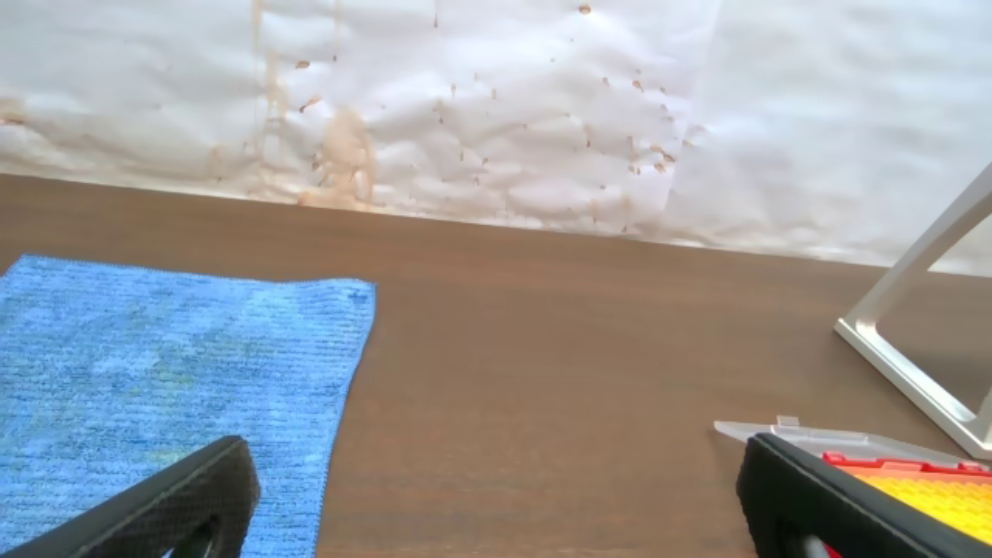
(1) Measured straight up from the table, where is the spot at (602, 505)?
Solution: about 0.0 centimetres
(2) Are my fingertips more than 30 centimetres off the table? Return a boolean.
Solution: false
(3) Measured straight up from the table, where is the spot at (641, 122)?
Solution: about 14.4 centimetres
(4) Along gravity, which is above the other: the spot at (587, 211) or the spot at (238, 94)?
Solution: the spot at (238, 94)
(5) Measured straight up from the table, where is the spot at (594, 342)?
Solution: about 0.0 centimetres
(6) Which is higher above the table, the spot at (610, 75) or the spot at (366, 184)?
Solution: the spot at (610, 75)
